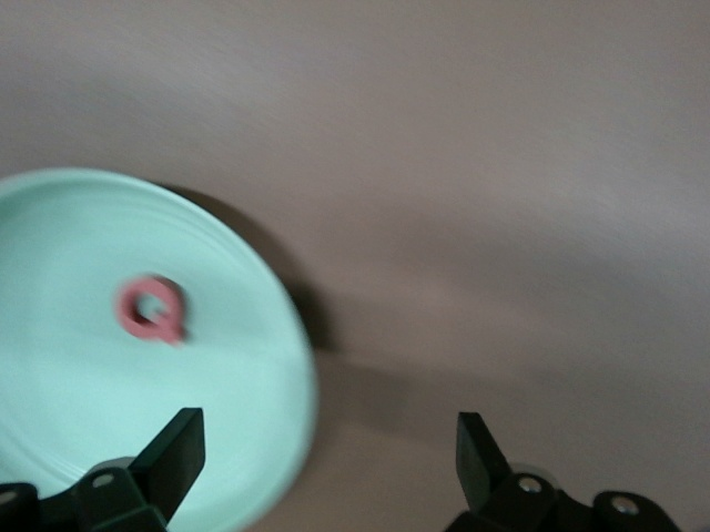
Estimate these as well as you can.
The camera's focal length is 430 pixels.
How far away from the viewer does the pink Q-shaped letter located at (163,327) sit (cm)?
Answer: Around 21.4 centimetres.
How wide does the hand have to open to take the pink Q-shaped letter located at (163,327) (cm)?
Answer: Best guess: 3.4 centimetres.
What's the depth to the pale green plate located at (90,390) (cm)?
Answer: Roughly 23.0 centimetres from the viewpoint.
